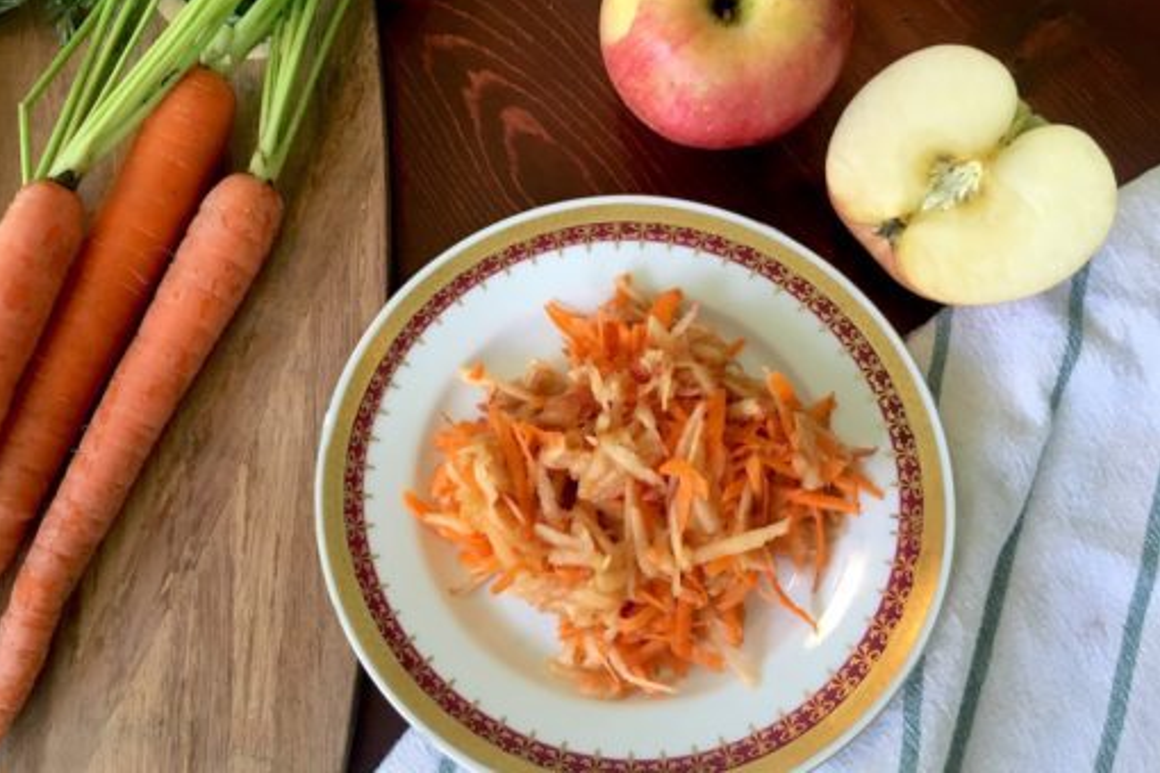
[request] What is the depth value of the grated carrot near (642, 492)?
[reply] Close to 50.1 cm.
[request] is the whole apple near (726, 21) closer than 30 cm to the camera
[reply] No
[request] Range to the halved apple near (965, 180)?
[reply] It's 49.9 cm away.
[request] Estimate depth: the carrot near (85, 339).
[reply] Maybe 54.9 cm.
